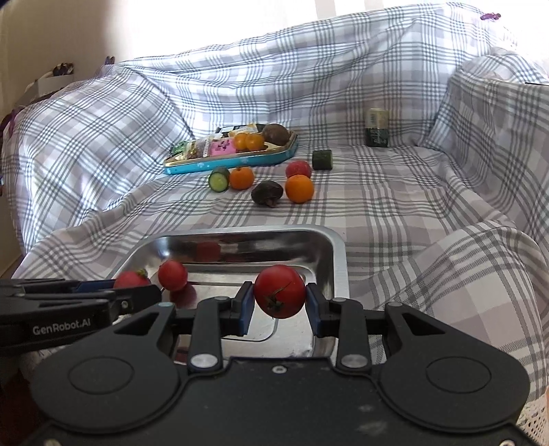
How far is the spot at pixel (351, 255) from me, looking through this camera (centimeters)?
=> Looks like 26.6cm.
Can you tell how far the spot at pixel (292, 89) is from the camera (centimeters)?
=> 58.0cm from the camera.
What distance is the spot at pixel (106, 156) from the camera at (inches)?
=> It's about 18.9in away.
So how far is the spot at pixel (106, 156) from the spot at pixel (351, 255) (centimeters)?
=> The distance is about 55.8cm.
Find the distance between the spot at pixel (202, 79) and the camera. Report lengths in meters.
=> I'd say 0.652m.
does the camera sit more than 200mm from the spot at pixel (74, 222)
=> yep
